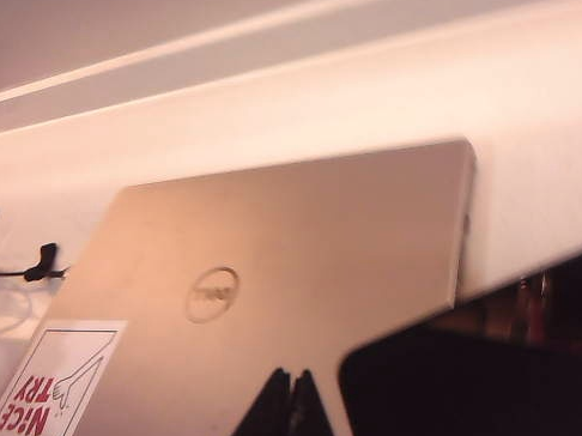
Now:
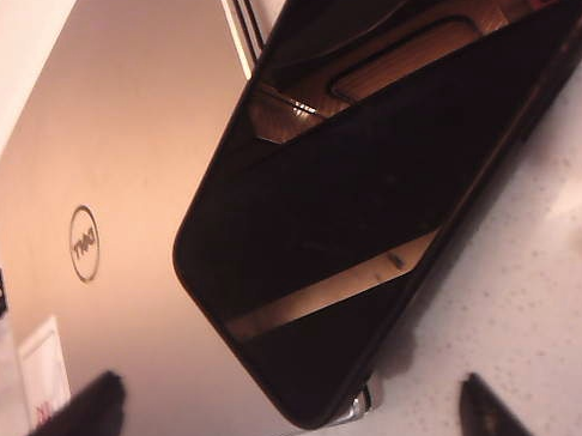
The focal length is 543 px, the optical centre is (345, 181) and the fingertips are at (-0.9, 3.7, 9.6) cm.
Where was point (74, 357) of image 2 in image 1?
[127, 364]
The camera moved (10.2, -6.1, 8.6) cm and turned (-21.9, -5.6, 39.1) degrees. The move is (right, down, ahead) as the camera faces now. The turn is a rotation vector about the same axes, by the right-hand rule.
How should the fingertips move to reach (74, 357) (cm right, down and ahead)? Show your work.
In image 1: (127, 364)
Lens distortion: small
With the camera's turn undone = (127, 364) rotated by (21.9, 5.6, -39.1) degrees = (280, 231)
Parallax in x = 280 - 74 = 206 px
Pixels from centre = 280 - 345 = -65 px
Depth = (focal length · move right - pixels from centre · move ahead) / parallax = (543 · 10.2 - (-65) · 8.6) / 206 = (5538.6 - (-559)) / 206 = 6097.6 / 206 = 29.6 cm
Right of the camera = (x - centre x) · depth / focal length = (74 - 345) · 29.6 / 543 = -14.8 cm
Down from the camera = (y - centre y) · depth / focal length = (357 - 181) · 29.6 / 543 = 9.6 cm
Offset = (right, down, depth) - fingertips = (-14.8, 9.6, 29.6) - (-0.9, 3.7, 9.6) = (-13.9, 5.9, 20.0) cm
Between the fingers? no
